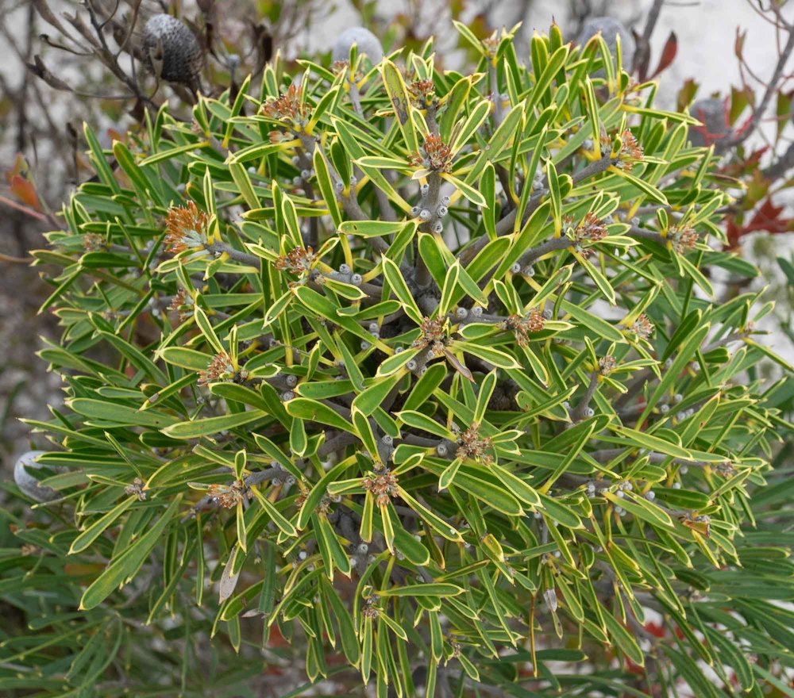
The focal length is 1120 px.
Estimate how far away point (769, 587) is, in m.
0.485
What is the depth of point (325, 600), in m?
0.448
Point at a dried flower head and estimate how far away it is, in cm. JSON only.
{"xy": [186, 228], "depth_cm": 40.5}
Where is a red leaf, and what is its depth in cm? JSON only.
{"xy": [667, 55], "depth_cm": 61.2}
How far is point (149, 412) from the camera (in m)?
0.432
